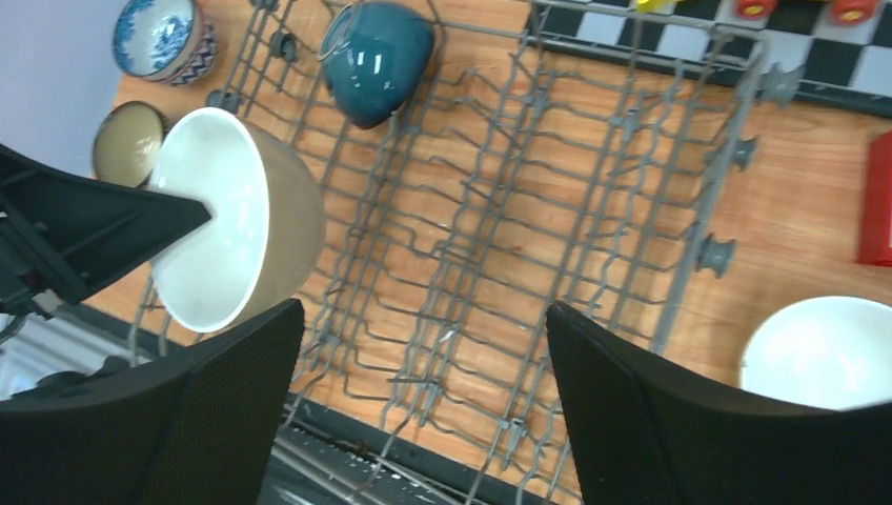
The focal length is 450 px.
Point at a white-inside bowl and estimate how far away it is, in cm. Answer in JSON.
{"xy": [208, 168], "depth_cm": 26.4}
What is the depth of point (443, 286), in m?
0.443
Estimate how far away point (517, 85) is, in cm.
44.6
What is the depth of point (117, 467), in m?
0.066
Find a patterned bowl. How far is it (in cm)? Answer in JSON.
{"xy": [165, 41], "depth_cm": 55.8}
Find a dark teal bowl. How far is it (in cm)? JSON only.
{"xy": [376, 49], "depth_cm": 38.8}
